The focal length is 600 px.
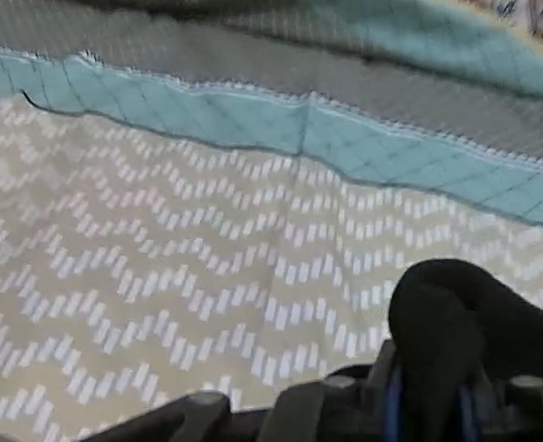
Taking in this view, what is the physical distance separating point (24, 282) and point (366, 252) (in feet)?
0.69

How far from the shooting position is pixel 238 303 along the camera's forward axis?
0.32m

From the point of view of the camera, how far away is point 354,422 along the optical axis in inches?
3.73

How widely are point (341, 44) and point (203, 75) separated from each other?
14.7 centimetres

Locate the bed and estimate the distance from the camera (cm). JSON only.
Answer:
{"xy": [110, 241], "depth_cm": 34.5}

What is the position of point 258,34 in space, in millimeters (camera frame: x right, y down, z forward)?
(-19, -188, 601)

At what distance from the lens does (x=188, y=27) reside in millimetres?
607

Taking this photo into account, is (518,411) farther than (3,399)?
No

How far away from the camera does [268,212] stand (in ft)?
1.29

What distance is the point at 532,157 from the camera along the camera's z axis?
19.95 inches

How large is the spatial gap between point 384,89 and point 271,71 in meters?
0.11

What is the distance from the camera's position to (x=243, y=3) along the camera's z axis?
600 millimetres

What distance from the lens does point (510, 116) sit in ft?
1.79

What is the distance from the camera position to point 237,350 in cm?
29.5

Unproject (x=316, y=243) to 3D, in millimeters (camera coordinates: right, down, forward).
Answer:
(27, 14, 371)

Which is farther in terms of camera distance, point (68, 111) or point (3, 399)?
point (68, 111)

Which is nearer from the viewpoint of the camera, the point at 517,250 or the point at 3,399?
the point at 3,399

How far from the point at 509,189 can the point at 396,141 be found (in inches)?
3.98
